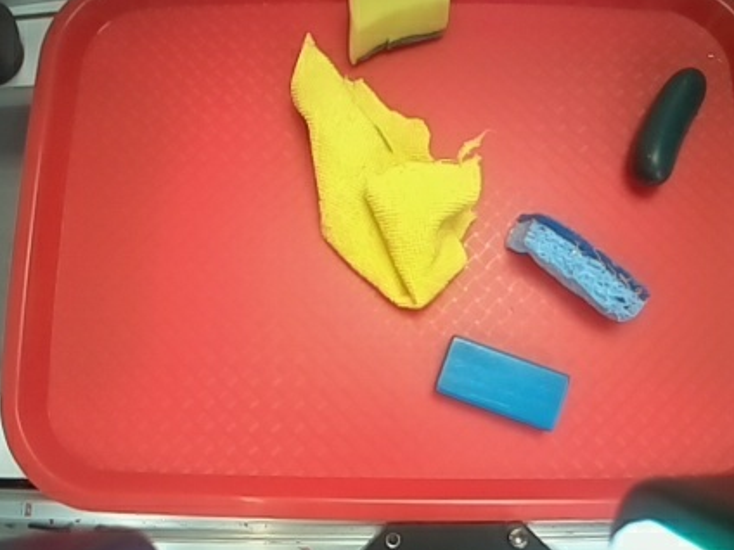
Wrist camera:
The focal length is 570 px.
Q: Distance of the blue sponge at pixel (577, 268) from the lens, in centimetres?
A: approximately 27.6 cm
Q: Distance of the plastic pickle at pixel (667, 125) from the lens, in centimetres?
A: approximately 29.1 cm
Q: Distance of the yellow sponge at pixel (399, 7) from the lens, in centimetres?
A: approximately 29.1 cm
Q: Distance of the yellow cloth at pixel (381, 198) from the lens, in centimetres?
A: approximately 26.5 cm
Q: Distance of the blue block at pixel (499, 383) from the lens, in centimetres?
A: approximately 27.6 cm
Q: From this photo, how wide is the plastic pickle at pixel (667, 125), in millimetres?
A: approximately 25 mm
